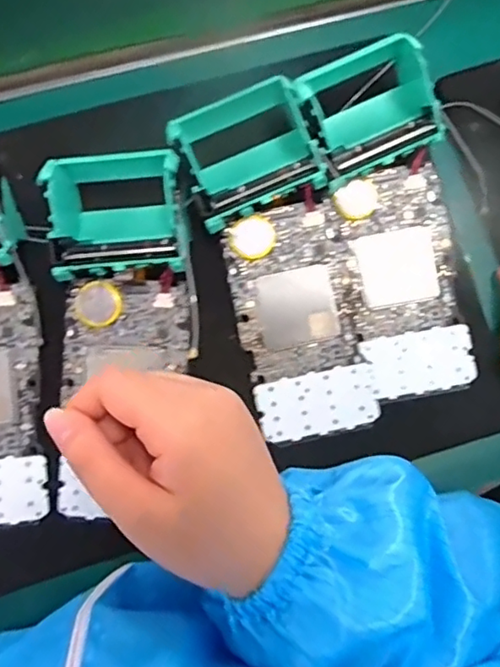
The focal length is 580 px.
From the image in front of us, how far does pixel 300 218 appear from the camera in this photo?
1.054 ft

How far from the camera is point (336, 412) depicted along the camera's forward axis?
324 millimetres

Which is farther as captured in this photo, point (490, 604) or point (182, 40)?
point (182, 40)

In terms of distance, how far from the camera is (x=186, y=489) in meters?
0.221

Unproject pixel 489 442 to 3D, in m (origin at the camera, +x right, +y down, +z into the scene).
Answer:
(0.141, 0.064, 0.338)

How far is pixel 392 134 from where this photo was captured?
0.317 m

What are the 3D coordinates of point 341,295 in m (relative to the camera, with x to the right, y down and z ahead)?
(0.052, -0.022, 0.324)

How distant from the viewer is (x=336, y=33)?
0.350 meters

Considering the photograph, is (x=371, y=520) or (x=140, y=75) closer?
(x=371, y=520)

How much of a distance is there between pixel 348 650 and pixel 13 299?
0.234 m

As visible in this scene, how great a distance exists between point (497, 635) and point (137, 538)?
166 mm

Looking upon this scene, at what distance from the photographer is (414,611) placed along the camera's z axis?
229mm

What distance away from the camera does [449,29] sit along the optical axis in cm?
34.9

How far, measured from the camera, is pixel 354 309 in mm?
327

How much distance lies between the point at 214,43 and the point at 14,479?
0.909 ft

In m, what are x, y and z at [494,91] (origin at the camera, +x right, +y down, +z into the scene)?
(0.152, -0.151, 0.348)

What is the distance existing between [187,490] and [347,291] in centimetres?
15.5

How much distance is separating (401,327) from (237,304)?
9.4 centimetres

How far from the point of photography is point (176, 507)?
221mm

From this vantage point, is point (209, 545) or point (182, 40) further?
point (182, 40)

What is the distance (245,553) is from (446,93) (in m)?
0.292
